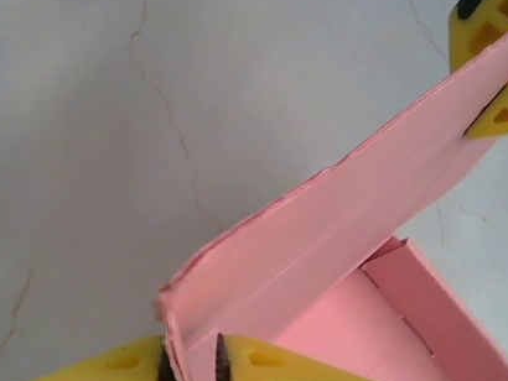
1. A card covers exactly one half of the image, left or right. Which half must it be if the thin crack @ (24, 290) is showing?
right
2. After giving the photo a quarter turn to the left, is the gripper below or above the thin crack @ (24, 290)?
above
